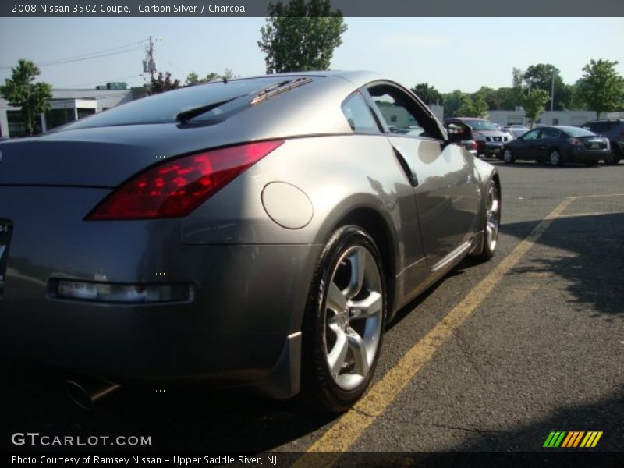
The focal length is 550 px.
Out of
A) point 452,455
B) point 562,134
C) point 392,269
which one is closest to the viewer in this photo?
point 452,455

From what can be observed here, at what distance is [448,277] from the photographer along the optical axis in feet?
15.5

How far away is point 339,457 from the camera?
2145 millimetres

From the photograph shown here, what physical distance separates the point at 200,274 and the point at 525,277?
361cm

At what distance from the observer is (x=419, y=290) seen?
3342 mm

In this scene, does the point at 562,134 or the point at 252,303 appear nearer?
the point at 252,303

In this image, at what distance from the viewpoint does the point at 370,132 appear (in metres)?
2.92

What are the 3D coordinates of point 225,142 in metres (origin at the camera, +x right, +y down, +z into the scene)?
(-0.32, -0.34, 2.06)

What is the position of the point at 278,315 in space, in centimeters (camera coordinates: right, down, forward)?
(-12, 30, 201)

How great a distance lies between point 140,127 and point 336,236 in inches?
36.8

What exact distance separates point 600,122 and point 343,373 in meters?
21.3

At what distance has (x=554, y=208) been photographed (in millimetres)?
8641

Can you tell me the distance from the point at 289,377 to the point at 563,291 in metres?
2.99

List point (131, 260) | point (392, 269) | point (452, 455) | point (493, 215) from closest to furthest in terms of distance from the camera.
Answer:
point (131, 260)
point (452, 455)
point (392, 269)
point (493, 215)

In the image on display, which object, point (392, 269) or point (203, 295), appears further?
point (392, 269)

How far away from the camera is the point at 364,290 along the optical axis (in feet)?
8.80

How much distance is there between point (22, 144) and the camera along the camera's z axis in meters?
2.12

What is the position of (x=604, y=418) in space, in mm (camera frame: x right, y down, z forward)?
(1269, 802, 2385)

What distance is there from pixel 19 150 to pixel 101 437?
3.98ft

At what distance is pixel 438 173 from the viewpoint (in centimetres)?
349

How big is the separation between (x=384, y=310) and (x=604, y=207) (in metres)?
7.32

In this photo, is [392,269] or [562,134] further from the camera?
[562,134]

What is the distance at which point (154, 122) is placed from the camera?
2424mm
